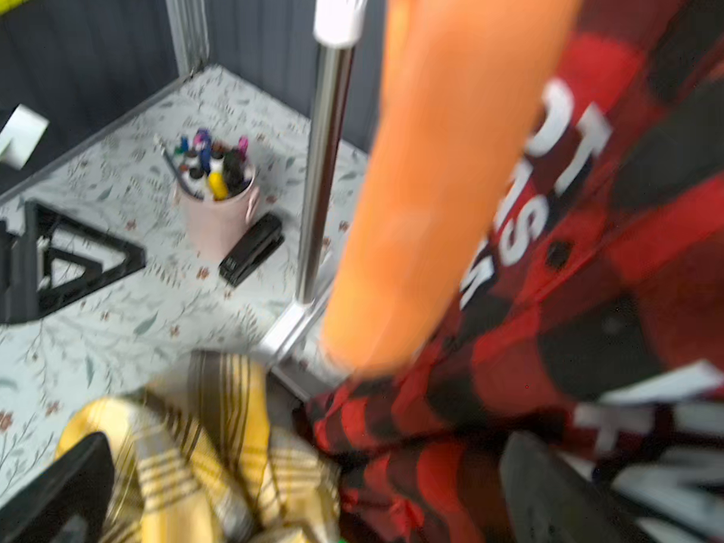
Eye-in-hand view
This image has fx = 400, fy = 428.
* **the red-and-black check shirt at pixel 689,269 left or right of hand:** Right
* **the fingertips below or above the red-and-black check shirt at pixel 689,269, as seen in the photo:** Below
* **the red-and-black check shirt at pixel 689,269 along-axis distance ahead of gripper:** 4 centimeters
